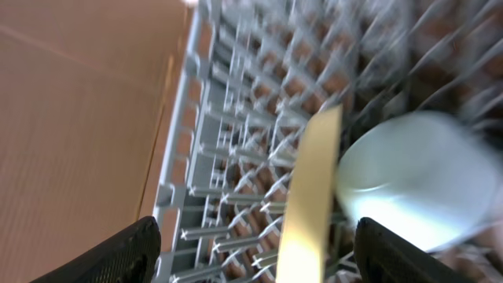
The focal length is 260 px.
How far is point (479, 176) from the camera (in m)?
0.16
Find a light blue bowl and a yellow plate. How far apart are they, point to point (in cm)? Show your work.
Light blue bowl: at (416, 181), depth ≈ 16.7 cm
Yellow plate: at (310, 196), depth ≈ 14.9 cm
Difference in the image plane ≈ 7.5 cm
Depth difference = 16.7 - 14.9 = 1.8 cm
Straight-line distance = √(difference in the image plane² + depth difference²) = √(7.5² + 1.8²) = 7.7 cm
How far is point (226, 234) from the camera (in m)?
0.36
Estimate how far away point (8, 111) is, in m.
0.36
